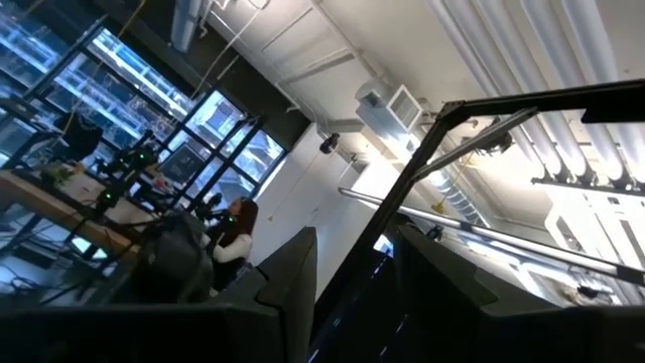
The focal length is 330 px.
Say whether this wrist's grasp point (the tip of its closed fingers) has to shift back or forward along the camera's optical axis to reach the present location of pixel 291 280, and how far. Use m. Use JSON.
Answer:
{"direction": "back", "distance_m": 0.041}

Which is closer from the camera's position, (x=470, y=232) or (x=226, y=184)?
(x=470, y=232)

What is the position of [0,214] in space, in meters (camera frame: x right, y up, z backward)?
(-1.513, -0.137, -1.506)

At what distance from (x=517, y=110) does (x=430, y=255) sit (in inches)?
29.40

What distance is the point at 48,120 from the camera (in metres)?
3.52

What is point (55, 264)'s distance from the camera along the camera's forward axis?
2.28 metres

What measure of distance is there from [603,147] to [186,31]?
11.862 feet

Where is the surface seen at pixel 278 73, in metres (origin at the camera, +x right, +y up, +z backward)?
(-0.709, 1.675, -4.897)

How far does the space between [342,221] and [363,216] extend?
36.6 centimetres

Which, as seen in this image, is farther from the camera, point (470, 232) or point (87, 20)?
point (87, 20)

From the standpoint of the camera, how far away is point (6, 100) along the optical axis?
338.6cm

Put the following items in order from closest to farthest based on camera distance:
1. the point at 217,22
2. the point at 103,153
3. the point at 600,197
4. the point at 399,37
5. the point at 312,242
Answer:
the point at 312,242 → the point at 600,197 → the point at 399,37 → the point at 103,153 → the point at 217,22

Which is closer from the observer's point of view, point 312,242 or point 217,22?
point 312,242

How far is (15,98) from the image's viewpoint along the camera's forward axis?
138.54 inches

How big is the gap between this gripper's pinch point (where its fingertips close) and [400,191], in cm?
71.6

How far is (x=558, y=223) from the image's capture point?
9.943 ft

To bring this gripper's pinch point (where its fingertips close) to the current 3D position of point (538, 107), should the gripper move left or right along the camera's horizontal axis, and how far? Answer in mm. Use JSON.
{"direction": "right", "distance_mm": 418}

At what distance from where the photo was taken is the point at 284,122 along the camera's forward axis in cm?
539.6

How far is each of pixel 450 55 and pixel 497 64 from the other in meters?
1.00

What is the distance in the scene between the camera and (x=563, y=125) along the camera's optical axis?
1.89 meters

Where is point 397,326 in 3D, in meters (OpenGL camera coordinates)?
(0.586, -1.156, -2.661)

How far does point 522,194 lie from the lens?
3.42 metres

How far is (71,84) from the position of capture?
3.79 metres

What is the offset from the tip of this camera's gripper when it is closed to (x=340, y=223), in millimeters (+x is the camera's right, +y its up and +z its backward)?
(229, -628, -5392)

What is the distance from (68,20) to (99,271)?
10.409 ft

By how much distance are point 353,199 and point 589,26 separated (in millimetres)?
4449

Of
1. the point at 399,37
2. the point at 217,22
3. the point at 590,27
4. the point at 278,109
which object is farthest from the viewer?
the point at 278,109
